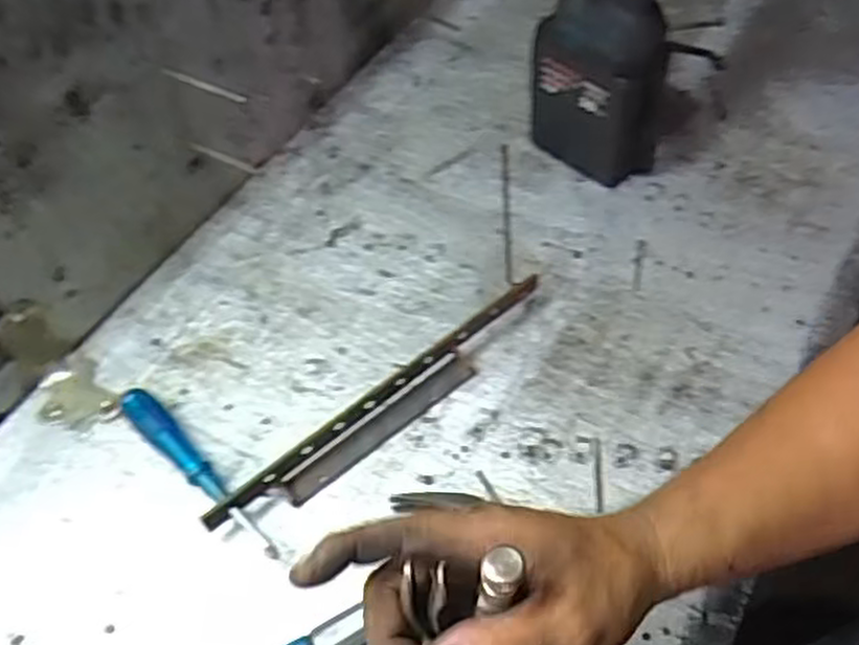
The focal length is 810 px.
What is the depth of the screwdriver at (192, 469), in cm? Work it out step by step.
Edges: (122, 393), (278, 551)
Physical span across the line of sight ≈ 16.9 cm
Apparent span = √((278 − 122)² + (551 − 393)²) = 222 px
Depth = focal length × physical span ÷ apparent span = 810 × 16.9 ÷ 222 = 61.7 cm
